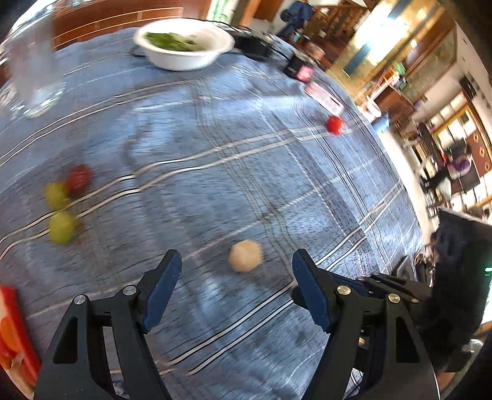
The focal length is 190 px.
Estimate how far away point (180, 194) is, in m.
0.16
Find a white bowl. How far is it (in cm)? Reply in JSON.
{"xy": [202, 60], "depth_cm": 21.5}
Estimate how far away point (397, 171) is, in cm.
30.2
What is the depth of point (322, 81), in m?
0.34
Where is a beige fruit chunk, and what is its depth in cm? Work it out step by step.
Position in the image: (246, 254)
Edges: (238, 242), (253, 268)
Size in pixels = √((253 − 238)² + (268 − 242)²) = 30 px
True size ≈ 2.3 cm
Depth = focal length × true size ÷ size in pixels = 190 × 2.3 ÷ 30 = 14.6 cm
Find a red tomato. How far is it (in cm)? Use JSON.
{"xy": [334, 124], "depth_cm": 26.6}
